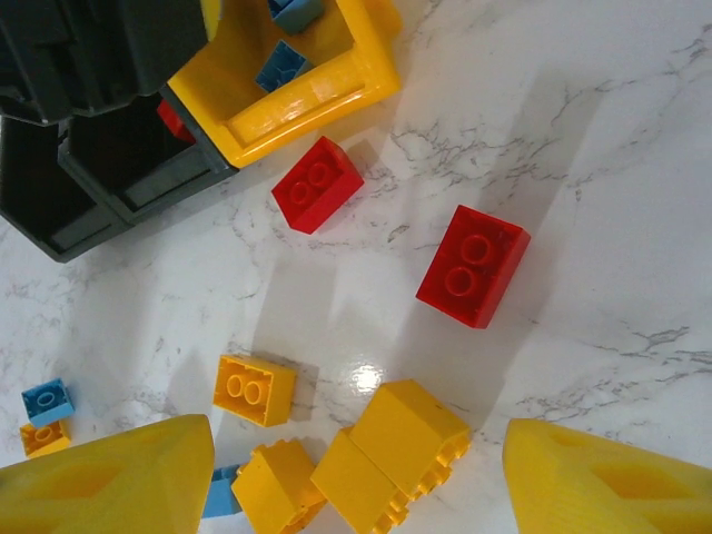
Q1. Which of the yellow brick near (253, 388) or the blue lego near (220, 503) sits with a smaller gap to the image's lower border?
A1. the blue lego

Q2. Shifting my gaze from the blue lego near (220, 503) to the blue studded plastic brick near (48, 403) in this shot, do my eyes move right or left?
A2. left

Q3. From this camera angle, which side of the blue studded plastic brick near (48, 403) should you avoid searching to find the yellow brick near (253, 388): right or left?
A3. left

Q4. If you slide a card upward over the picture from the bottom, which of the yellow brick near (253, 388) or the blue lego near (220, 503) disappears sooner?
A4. the blue lego

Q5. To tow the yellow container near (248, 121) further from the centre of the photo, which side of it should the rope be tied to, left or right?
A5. left

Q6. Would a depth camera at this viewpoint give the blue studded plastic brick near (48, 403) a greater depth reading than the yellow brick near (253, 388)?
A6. yes

